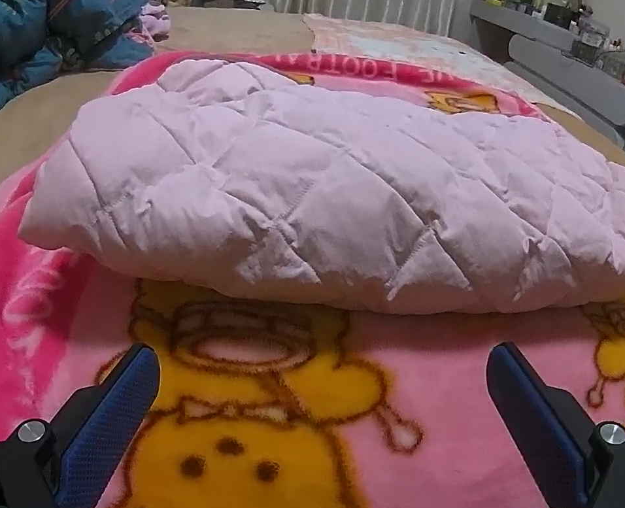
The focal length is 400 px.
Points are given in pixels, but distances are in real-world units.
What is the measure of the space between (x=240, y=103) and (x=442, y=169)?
177 millimetres

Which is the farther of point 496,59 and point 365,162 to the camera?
point 496,59

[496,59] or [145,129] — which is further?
[496,59]

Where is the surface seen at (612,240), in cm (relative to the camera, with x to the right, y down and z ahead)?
(25.6, -0.8, 27.4)

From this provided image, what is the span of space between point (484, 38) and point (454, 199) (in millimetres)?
3175

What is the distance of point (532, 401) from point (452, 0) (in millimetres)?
3203

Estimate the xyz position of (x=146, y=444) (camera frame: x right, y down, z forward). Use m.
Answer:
(-0.098, 0.113, 0.206)

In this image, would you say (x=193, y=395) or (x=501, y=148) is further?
(x=501, y=148)

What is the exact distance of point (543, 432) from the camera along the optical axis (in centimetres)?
7.8

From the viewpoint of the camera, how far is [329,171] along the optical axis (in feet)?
0.82

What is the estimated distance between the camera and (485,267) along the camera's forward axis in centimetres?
25.0

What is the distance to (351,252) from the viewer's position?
238 mm

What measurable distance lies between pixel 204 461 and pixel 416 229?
7.54 inches

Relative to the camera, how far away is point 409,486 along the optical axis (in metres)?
0.21

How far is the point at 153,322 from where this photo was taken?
0.849ft

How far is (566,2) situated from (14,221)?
10.212ft

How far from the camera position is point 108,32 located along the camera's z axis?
726 mm

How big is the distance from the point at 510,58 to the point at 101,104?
289.0cm

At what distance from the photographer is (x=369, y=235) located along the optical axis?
0.24m

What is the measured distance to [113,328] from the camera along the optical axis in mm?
251

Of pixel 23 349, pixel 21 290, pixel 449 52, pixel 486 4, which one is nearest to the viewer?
pixel 23 349

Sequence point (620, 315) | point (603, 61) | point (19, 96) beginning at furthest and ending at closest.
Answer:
1. point (603, 61)
2. point (19, 96)
3. point (620, 315)

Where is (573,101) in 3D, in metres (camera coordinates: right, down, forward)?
(1.333, -0.764, 1.633)
